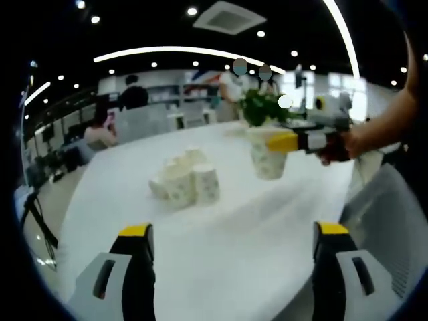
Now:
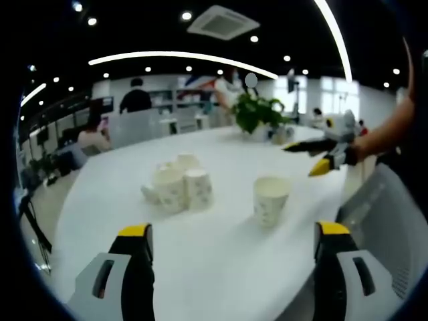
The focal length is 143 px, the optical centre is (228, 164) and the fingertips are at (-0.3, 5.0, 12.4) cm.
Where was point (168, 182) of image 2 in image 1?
[175, 177]
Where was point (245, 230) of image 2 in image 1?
[250, 225]
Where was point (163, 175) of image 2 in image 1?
[170, 170]
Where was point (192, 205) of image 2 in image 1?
[199, 200]
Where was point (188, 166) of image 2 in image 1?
[195, 161]
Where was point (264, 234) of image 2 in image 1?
[269, 229]
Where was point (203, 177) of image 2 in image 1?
[210, 172]
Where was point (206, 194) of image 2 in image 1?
[214, 189]
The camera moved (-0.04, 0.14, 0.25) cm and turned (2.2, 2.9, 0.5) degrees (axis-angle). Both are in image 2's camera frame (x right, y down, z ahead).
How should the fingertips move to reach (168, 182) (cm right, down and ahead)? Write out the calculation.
In image 1: (175, 177)
Lens distortion: small
With the camera's turn undone = (175, 177) rotated by (-2.2, -2.9, -0.5) degrees = (166, 183)
Parallax in x = 166 − 168 = -2 px, too small to triangulate
Estimated depth ≈ 26.2 cm
Right of the camera ≈ -11.8 cm
Down from the camera ≈ 3.5 cm
From the fingertips = (right, down, depth) − fingertips = (-11.8, 3.5, 26.2) − (-0.3, 5.0, 12.4) = (-11.5, -1.5, 13.8) cm
Between the fingers? no
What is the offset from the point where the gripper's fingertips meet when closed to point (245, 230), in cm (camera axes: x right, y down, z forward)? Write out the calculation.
In image 1: (250, 225)
Lens distortion: small
With the camera's turn undone = (250, 225) rotated by (-2.2, -2.9, -0.5) degrees = (244, 231)
Parallax in x = 244 − 245 = -1 px, too small to triangulate
Estimated depth ≈ 25.0 cm
Right of the camera ≈ 3.2 cm
Down from the camera ≈ 12.5 cm
From the fingertips = (right, down, depth) − fingertips = (3.2, 12.5, 25.0) − (-0.3, 5.0, 12.4) = (3.5, 7.5, 12.6) cm
Between the fingers? no
